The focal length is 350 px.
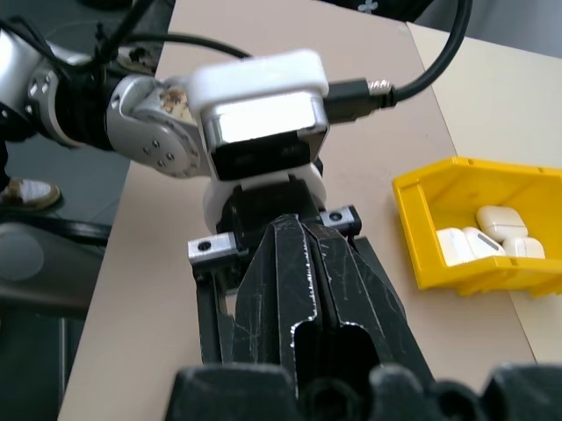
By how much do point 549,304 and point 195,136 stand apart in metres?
0.368

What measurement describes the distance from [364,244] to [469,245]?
225 millimetres

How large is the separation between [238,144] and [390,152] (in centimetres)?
33.7

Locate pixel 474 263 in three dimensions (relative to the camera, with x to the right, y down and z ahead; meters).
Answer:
(0.160, 0.044, 0.276)

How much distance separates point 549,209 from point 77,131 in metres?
0.434

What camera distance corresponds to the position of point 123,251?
284 mm

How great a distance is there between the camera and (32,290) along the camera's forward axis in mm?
390

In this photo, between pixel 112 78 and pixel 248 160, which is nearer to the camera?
pixel 248 160

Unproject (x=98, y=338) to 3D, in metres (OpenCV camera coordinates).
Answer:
(-0.128, 0.093, 0.246)

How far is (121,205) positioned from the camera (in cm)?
30.3

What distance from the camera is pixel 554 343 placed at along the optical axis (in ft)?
1.036

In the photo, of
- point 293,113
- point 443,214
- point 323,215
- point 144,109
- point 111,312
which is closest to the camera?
point 293,113

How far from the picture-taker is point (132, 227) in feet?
0.972

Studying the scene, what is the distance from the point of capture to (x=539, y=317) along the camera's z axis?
32.7 centimetres

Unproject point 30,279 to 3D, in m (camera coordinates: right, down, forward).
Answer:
(-0.279, 0.079, 0.386)

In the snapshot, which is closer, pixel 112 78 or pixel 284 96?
pixel 284 96

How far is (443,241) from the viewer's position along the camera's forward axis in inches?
12.66

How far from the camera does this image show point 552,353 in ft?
1.017

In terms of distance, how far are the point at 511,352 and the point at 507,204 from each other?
0.157 metres

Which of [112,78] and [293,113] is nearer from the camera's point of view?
[293,113]

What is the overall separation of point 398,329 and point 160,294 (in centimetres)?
24.4

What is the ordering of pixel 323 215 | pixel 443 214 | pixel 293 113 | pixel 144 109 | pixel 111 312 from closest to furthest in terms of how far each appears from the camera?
pixel 293 113 → pixel 323 215 → pixel 144 109 → pixel 111 312 → pixel 443 214

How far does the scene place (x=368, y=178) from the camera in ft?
1.241
